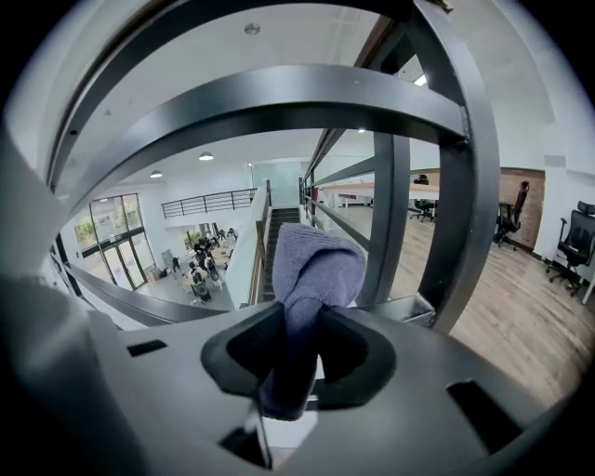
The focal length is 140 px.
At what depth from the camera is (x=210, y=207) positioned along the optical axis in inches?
241.38

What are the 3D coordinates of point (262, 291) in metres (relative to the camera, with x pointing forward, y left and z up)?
(3.824, 1.057, -1.659)

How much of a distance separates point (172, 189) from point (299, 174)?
22.743 feet

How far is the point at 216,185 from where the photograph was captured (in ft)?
19.479

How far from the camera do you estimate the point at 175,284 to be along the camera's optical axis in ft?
16.597

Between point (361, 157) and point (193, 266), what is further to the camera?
point (361, 157)

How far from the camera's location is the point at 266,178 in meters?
7.126

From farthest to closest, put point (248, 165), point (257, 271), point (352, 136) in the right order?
point (248, 165) > point (352, 136) > point (257, 271)

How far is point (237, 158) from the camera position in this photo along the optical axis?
5476 millimetres

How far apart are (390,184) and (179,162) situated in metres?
8.380

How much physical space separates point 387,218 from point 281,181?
7577mm

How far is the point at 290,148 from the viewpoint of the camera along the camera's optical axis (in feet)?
17.565

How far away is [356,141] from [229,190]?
608.9 cm

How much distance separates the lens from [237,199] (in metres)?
6.115

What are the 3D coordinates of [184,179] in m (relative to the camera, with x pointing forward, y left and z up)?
(5.663, 5.771, 2.732)

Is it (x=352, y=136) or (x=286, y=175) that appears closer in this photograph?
(x=352, y=136)

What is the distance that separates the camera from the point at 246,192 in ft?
20.019
